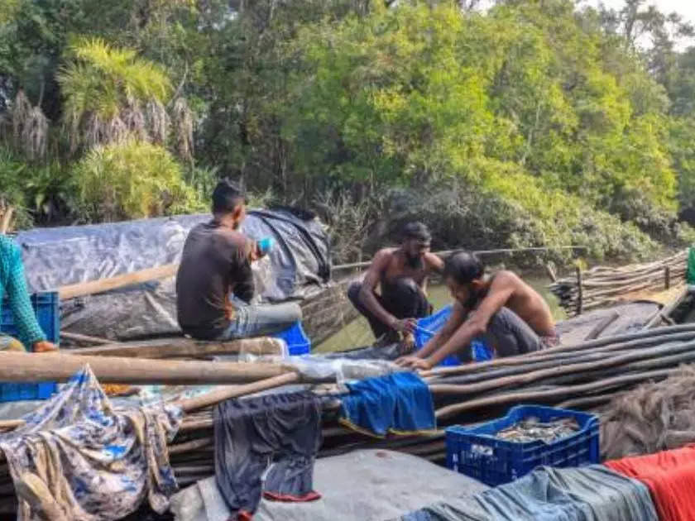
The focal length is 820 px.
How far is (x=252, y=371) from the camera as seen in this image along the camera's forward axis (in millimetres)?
3489

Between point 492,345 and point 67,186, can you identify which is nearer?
point 492,345

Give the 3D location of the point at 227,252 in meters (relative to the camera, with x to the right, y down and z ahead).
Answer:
(-0.73, -0.05, 4.97)

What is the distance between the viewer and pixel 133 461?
2879 mm

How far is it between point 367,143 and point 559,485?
1559cm

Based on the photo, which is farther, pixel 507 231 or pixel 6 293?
pixel 507 231

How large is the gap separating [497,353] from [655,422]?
3.82 feet

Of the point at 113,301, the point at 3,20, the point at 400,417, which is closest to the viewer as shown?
the point at 400,417

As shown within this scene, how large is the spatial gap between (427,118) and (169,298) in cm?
1144

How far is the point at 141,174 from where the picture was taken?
13.1 meters

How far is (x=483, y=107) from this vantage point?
700 inches

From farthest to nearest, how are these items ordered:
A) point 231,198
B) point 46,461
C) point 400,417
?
point 231,198, point 400,417, point 46,461

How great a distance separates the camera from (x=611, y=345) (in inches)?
169

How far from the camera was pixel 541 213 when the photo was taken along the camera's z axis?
19.0m

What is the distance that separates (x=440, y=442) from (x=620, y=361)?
1.21 m

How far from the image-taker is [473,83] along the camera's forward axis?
57.0 feet

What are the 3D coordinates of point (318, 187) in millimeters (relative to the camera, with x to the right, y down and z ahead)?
(-712, -1779, 19815)

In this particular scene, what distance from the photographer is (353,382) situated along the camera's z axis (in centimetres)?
353

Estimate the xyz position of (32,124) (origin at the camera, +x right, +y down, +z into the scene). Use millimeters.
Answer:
(-5807, -2512, 15161)

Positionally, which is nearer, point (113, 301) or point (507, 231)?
point (113, 301)

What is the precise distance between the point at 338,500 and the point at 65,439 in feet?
3.20

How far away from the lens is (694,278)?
412 inches

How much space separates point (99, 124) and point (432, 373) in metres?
11.6
